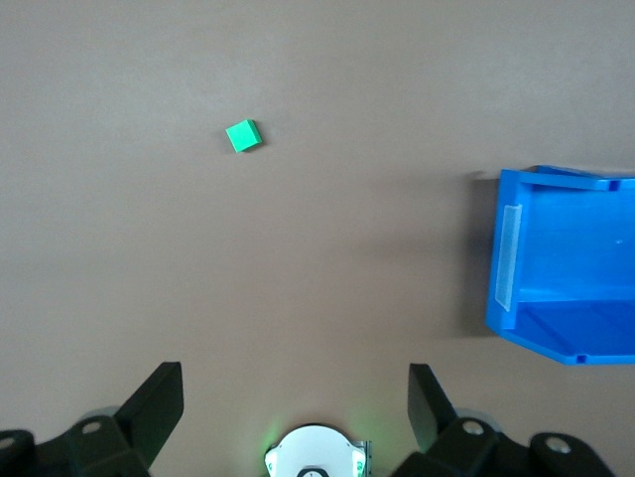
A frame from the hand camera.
Query: In this image, is the green cube at pixel column 244, row 135 narrower than 8 centimeters? Reply YES or NO.
Result: YES.
Query: The empty blue bin at pixel column 567, row 267 — depth? Round it.
Result: 60 centimeters.
